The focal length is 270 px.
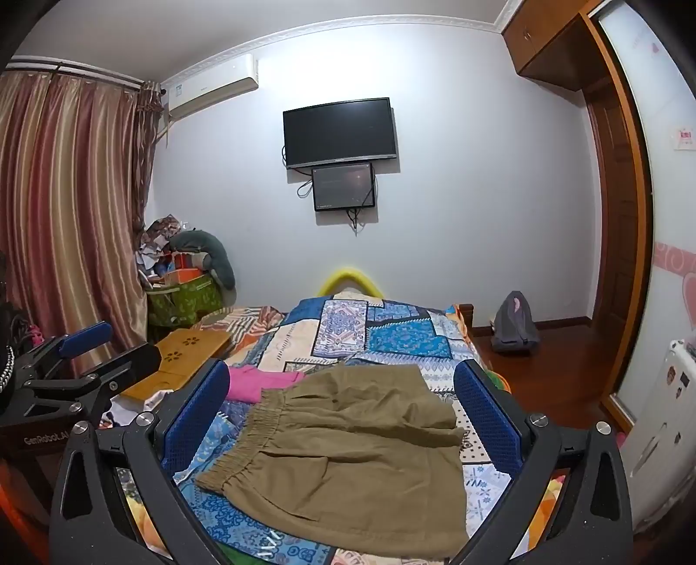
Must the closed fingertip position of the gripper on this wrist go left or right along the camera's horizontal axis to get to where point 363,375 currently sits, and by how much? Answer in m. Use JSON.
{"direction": "right", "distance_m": 0.052}

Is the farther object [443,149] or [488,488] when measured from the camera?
[443,149]

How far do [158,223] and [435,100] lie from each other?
7.805 feet

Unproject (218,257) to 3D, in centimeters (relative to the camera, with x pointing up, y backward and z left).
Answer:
(23.8, -184.8, 91.3)

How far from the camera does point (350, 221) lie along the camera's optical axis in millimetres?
1771

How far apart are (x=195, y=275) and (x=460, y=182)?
196.6 centimetres

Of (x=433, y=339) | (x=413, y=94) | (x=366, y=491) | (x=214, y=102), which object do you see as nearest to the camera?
(x=366, y=491)

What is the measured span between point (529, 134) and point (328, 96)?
1498mm

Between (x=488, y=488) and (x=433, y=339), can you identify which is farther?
(x=433, y=339)

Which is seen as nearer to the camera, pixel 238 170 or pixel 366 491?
pixel 366 491

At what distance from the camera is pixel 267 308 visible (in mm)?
1355

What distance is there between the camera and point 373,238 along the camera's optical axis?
70.06 inches

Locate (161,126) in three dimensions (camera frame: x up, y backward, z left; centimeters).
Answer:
(152.8, -175.4, 168.8)

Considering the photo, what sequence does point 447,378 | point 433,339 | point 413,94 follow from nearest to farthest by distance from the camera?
1. point 447,378
2. point 433,339
3. point 413,94

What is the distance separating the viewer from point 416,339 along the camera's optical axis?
30.29 inches

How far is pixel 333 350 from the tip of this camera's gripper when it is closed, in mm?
736

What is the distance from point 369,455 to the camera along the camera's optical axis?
33.2cm

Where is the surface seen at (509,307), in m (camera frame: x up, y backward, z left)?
(-0.127, -1.603, -1.176)

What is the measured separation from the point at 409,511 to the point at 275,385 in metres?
0.481

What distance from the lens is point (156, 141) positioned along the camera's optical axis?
178.3cm

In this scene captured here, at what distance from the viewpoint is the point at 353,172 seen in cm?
160.6

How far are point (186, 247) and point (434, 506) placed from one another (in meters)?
2.089

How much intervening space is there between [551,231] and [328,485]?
214.4 centimetres

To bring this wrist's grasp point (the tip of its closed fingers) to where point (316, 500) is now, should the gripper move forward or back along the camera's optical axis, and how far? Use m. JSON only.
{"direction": "forward", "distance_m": 0.120}

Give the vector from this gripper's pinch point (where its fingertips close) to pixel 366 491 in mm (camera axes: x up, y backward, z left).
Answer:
(-218, -136, -31)

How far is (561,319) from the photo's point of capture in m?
1.687

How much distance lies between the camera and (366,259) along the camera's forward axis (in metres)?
1.825
